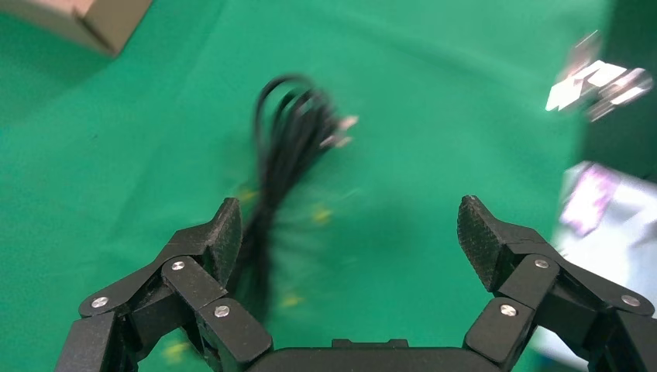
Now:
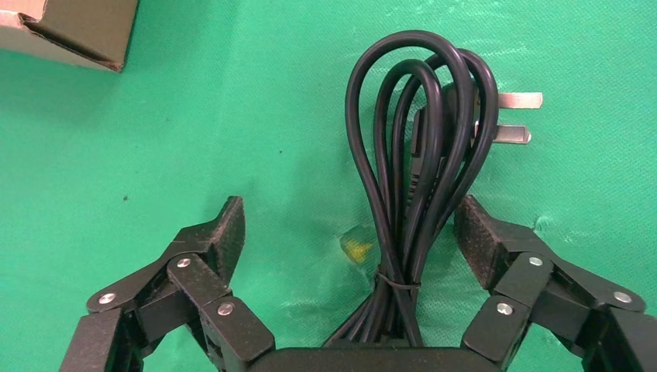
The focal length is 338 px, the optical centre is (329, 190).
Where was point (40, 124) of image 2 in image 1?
[38, 81]
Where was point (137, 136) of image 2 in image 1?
[116, 102]
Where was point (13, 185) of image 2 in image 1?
out of view
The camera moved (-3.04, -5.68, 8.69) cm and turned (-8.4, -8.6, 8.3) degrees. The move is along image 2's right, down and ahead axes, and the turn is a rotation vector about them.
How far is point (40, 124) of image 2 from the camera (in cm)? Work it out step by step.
Match in image 1: (38, 81)
Lens distortion: small
Corrected for the turn = (38, 81) rotated by (8.4, 8.6, -8.3) degrees = (91, 77)
Shift in x = 91 - 40 = 51 px
Pixels from centre = 91 - 329 = -238 px
Depth = (focal length · move right - pixels from centre · move ahead) / shift = (338 · (-3.04) - (-238) · 8.69) / 51 = (-1027.52 - (-2068.22)) / 51 = 1040.7 / 51 = 20.4 cm
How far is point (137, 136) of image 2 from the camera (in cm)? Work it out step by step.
Match in image 1: (116, 102)
Lens distortion: small
Corrected for the turn = (116, 102) rotated by (8.4, 8.6, -8.3) degrees = (161, 84)
Shift in y = 84 - 136 = -52 px
Pixels from centre = 84 - 190 = -106 px
Depth = (focal length · move down - pixels from centre · move ahead) / shift = (338 · (-5.68) - (-106) · 8.69) / (-52) = (-1919.84 - (-921.14)) / (-52) = -998.7 / (-52) = 19.2 cm
